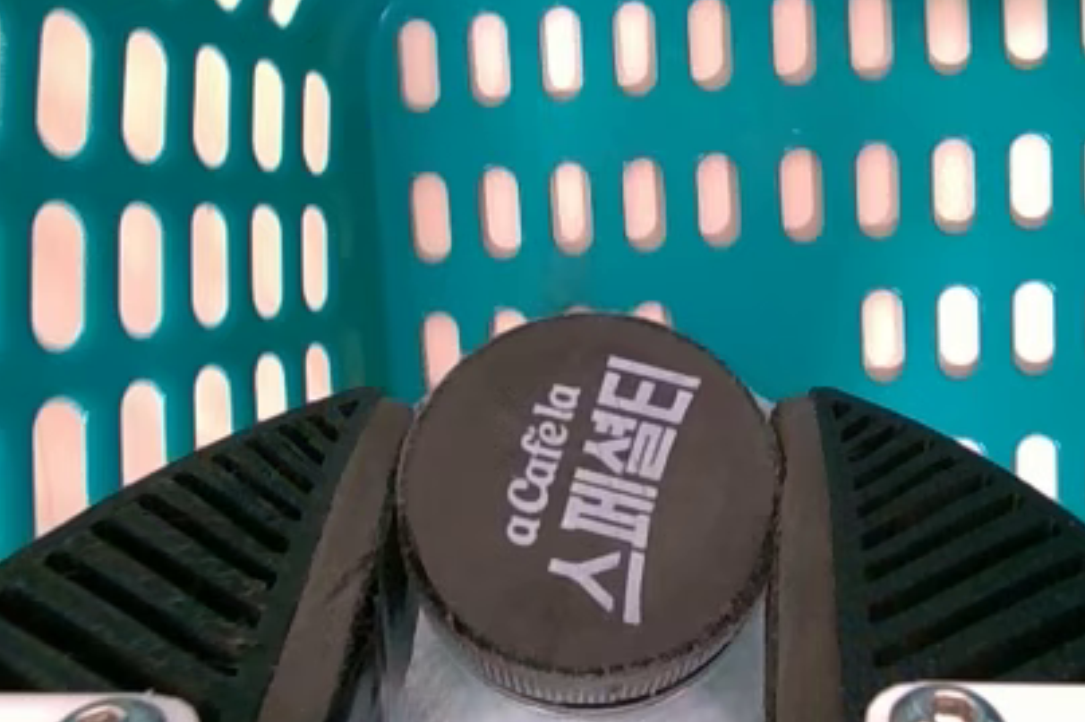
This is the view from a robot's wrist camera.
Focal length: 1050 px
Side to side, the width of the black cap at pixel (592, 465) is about 3.9 cm.
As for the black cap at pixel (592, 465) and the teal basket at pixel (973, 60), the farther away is the teal basket.
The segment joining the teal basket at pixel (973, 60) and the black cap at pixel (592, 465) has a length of 18.0 cm.
